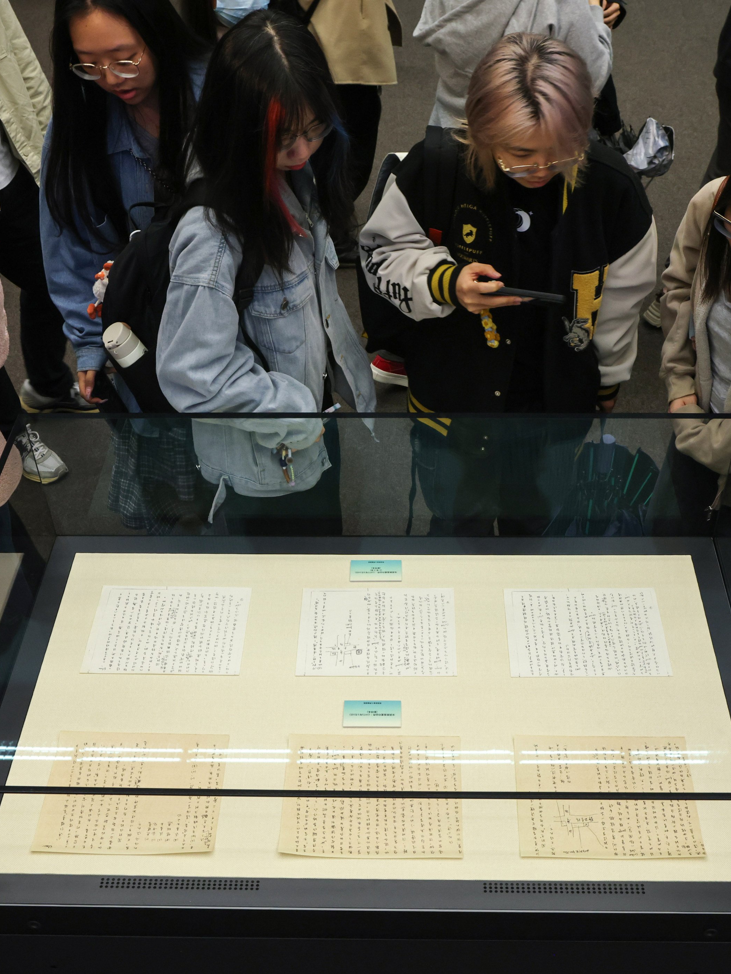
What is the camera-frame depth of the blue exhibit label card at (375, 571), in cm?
187.0
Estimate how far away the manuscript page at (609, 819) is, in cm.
144.1
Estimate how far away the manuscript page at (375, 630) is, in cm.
175.0
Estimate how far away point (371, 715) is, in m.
1.58
